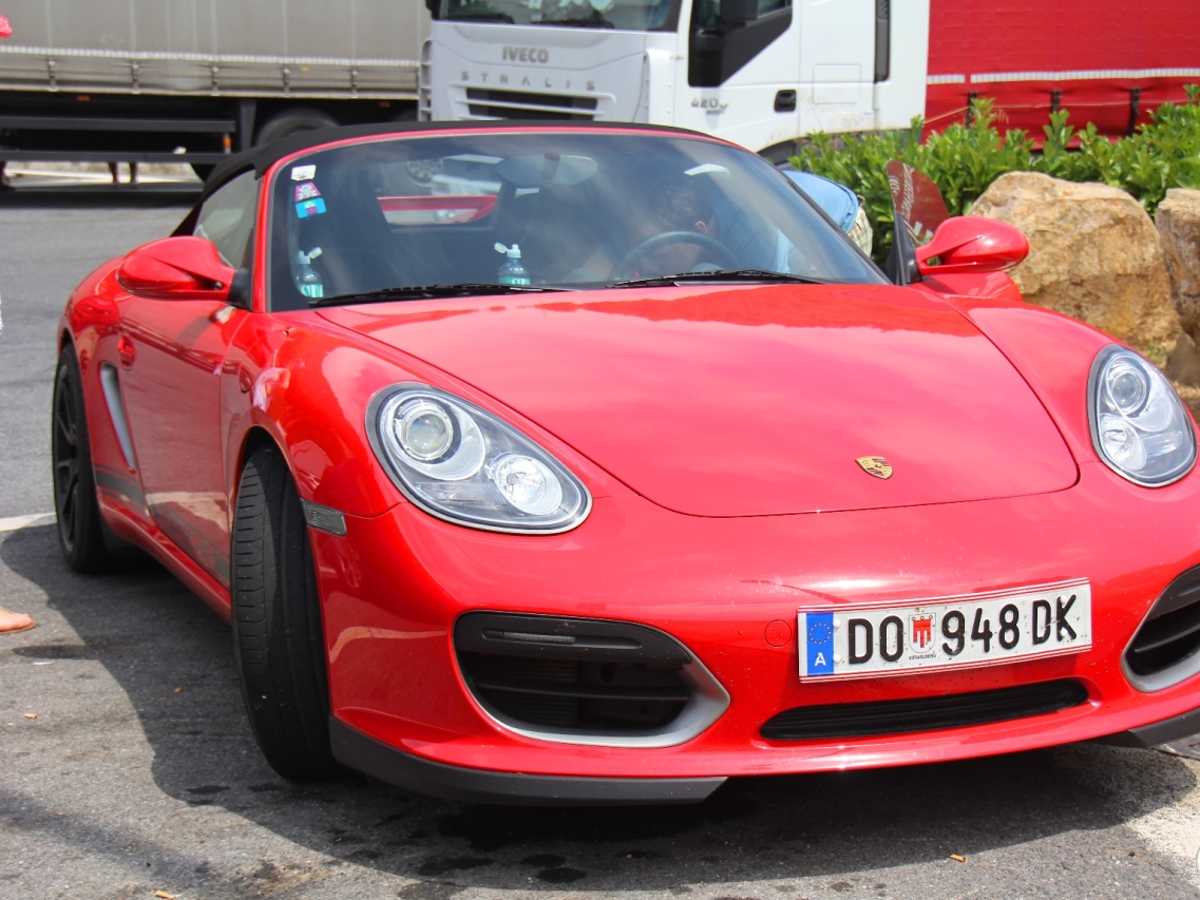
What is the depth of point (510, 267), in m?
3.62
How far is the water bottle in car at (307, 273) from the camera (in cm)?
350.2
